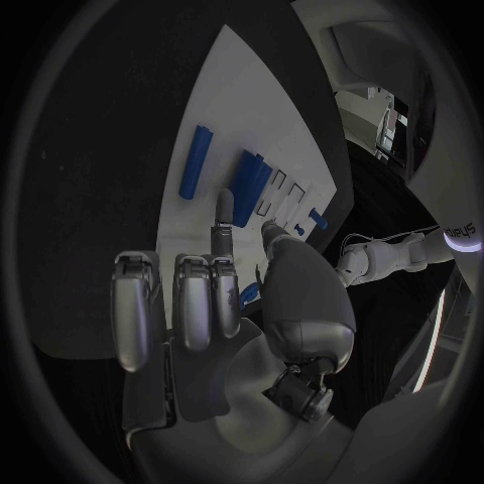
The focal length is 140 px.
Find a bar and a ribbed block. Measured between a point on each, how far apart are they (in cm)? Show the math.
Bar: pixel (194, 162), depth ≈ 9.8 cm
Ribbed block: pixel (252, 182), depth ≈ 12.1 cm
Gap in the image plane ≈ 4.9 cm
Depth gap = 12.1 - 9.8 = 2.3 cm
Distance = √(gap in the image plane² + depth gap²) = √(4.9² + 2.3²) = 5.4 cm
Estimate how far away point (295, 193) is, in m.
0.187
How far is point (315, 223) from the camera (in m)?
0.347
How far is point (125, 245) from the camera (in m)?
0.113
